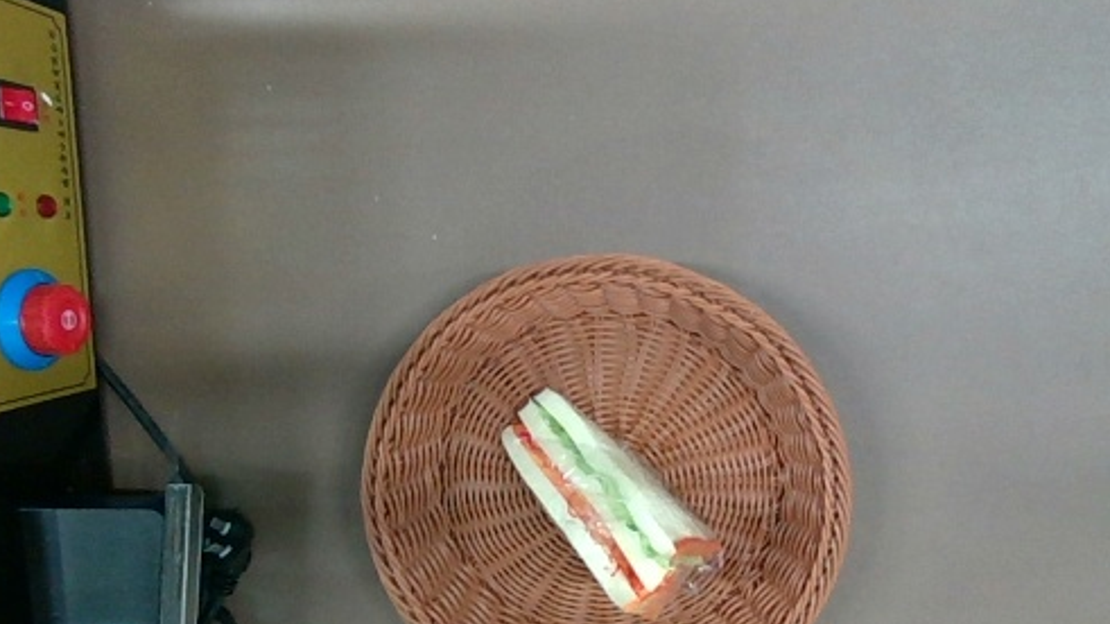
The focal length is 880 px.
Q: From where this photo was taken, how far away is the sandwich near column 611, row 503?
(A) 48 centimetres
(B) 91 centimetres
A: (A)
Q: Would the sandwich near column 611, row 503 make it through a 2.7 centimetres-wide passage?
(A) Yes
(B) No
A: (B)
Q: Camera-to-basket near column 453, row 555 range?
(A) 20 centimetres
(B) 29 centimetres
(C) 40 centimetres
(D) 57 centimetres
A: (D)
